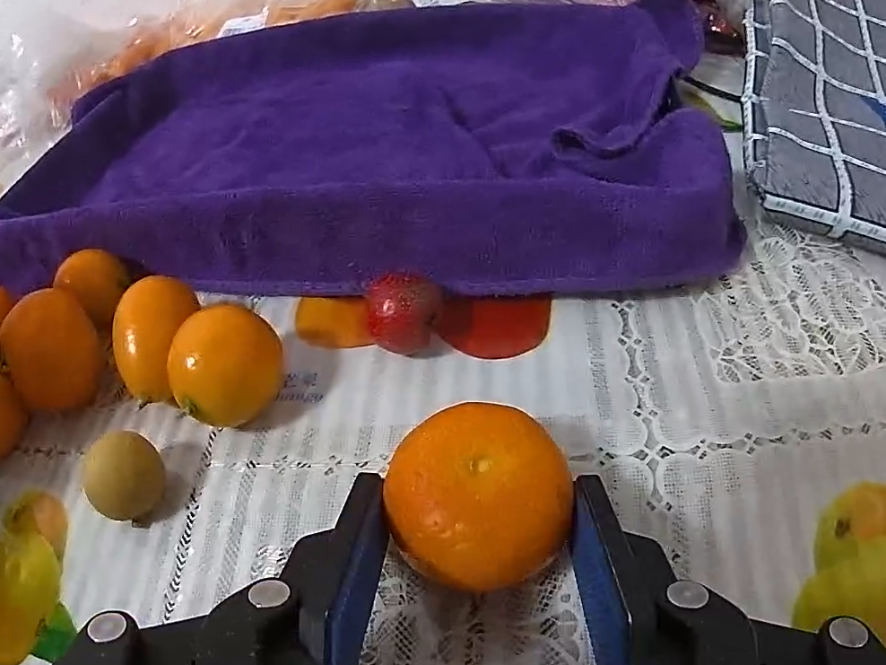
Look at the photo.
Choose which is longer in real life, the red fruit seen at x=405, y=302 or the small orange seen at x=475, y=485.
small orange
Toward the small orange seen at x=475, y=485 in the image: is the red fruit seen at x=405, y=302 moved up or down?
down
Toward the purple towel seen at x=480, y=149, how far does the small orange seen at x=475, y=485 need to go in each camera direction: left/right, up/down, forward/back? (in cm)
right: 0.1, up: 10.2 and forward: 10.0
Is the small orange seen at x=475, y=485 farther from the camera than the red fruit seen at x=405, y=302? Answer farther if so, closer if not.
closer
